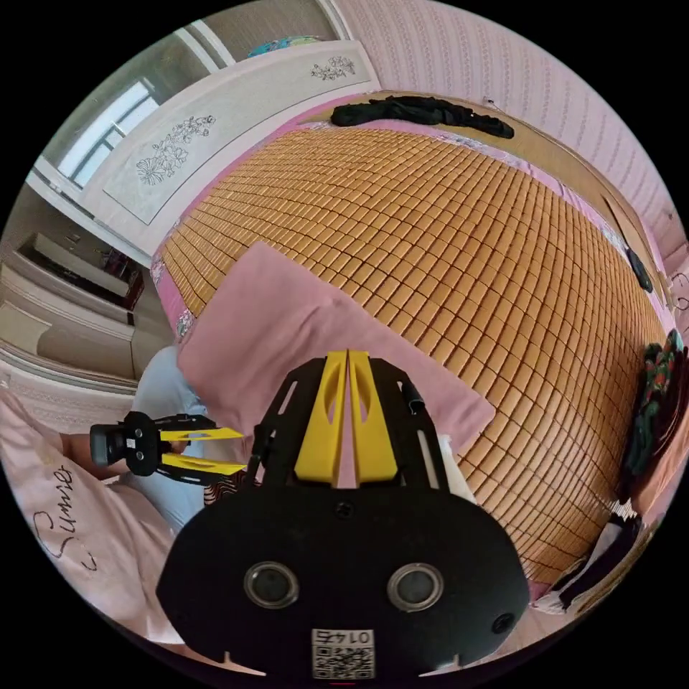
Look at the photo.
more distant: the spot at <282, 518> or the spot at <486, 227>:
the spot at <486, 227>
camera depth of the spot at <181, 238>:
526 millimetres
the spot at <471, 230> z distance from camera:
281 millimetres
